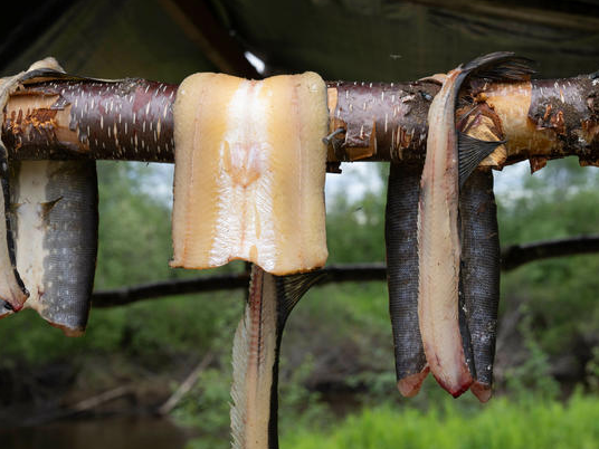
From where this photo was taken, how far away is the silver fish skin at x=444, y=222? 37.9in.
